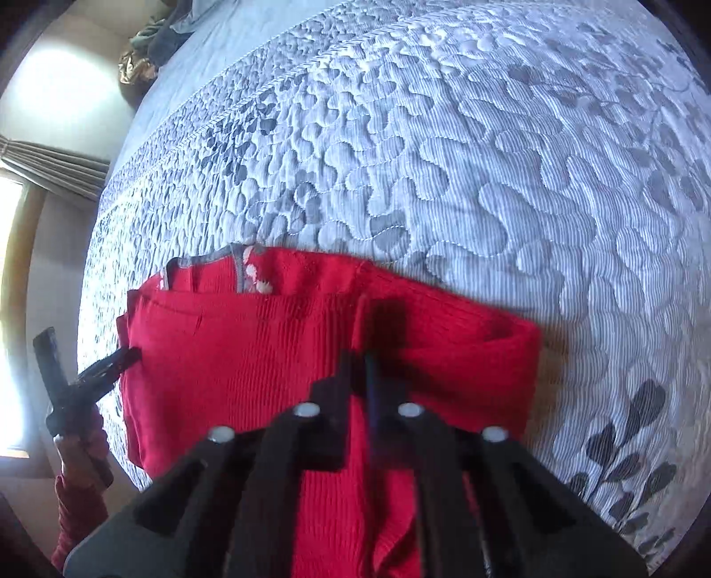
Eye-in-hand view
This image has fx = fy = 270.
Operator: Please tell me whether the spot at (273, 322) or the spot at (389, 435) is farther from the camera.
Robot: the spot at (273, 322)
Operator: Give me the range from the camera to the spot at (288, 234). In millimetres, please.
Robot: 194 millimetres
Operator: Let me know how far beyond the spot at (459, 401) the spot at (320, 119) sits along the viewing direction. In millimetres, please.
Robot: 94 millimetres
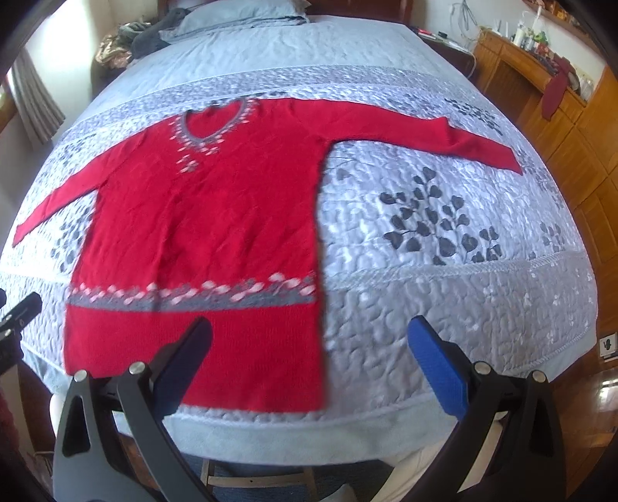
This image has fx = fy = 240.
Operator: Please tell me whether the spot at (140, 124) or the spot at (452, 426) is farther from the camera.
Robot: the spot at (140, 124)
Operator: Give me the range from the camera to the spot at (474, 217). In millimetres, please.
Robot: 292 millimetres
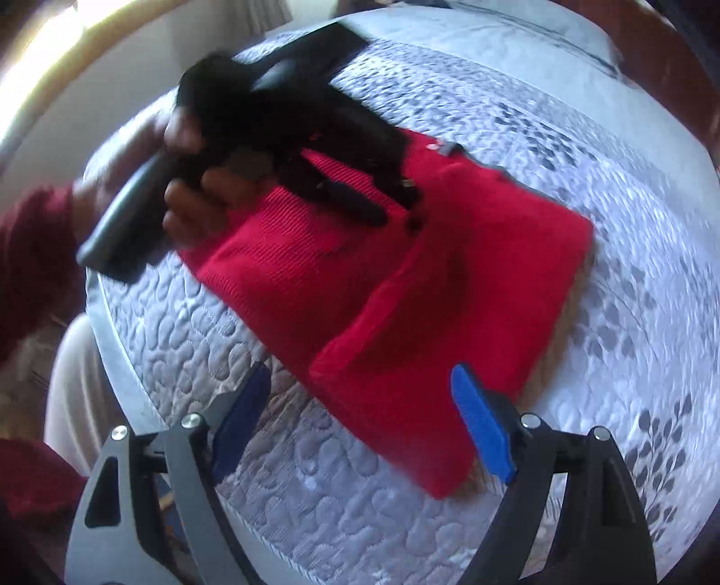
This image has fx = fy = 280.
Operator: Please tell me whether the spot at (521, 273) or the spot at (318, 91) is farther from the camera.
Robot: the spot at (521, 273)
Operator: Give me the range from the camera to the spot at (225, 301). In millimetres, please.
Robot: 206 millimetres
